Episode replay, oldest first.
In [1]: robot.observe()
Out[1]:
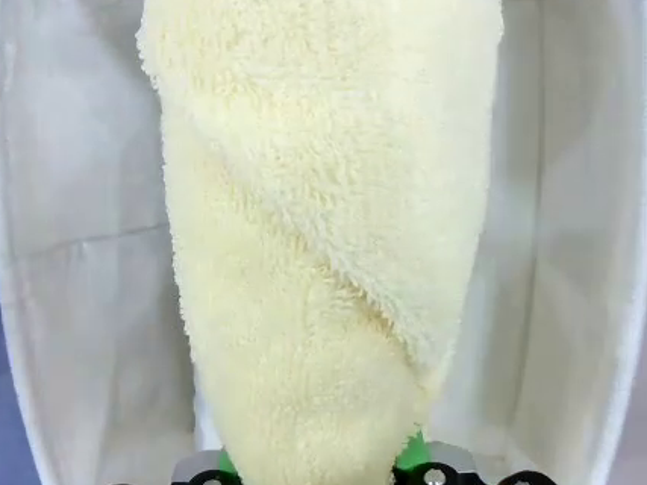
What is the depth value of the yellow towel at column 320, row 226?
about 90mm
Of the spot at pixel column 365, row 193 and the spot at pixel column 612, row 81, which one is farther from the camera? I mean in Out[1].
the spot at pixel column 612, row 81
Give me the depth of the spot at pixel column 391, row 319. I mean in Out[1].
about 97mm
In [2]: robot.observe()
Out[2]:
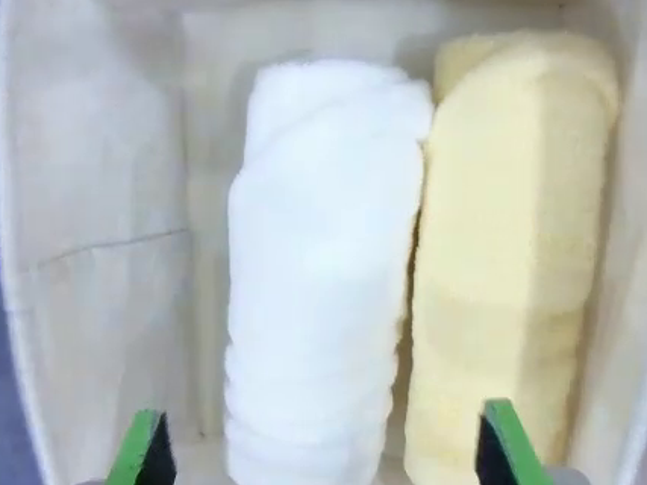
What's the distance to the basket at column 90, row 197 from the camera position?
about 219mm
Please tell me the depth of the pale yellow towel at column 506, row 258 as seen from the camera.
about 201mm
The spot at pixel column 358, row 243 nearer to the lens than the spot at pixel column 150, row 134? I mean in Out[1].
yes
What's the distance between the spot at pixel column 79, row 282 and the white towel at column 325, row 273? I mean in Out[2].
about 104mm
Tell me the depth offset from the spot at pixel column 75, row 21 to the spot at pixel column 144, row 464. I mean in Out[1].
about 73mm
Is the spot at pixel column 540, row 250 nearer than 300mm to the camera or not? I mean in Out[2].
yes
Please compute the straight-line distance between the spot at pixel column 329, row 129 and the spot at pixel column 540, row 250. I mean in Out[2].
about 91mm
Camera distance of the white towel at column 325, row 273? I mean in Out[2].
about 216mm
